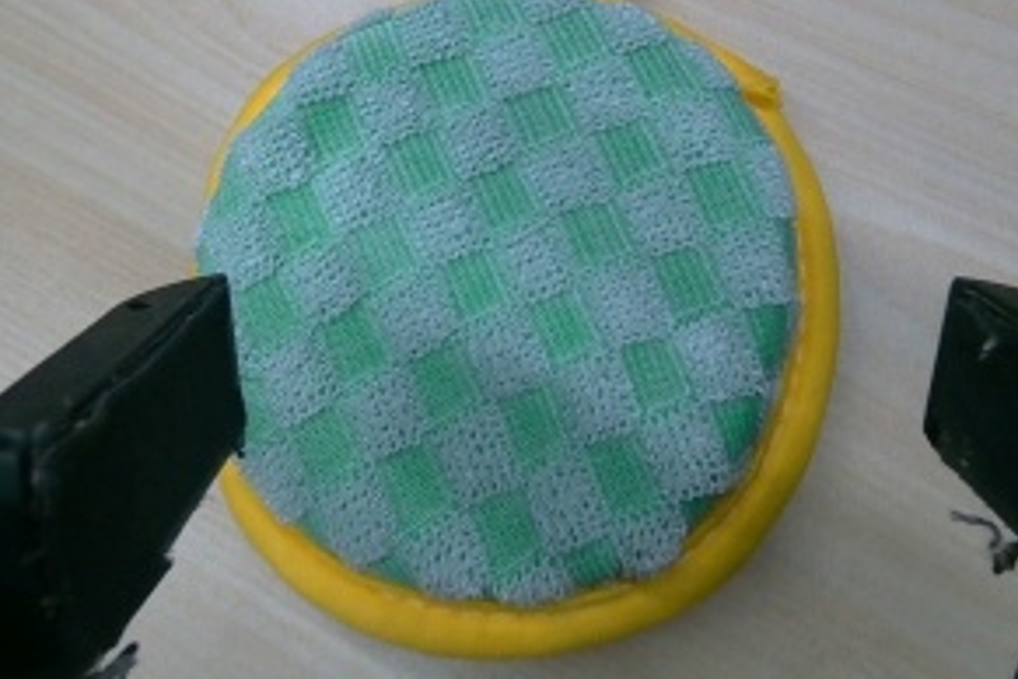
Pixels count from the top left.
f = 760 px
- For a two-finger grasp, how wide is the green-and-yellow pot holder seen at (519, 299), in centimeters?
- Around 10.9 cm across.
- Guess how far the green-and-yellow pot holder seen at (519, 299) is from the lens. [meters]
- Roughly 0.123 m from the viewpoint.
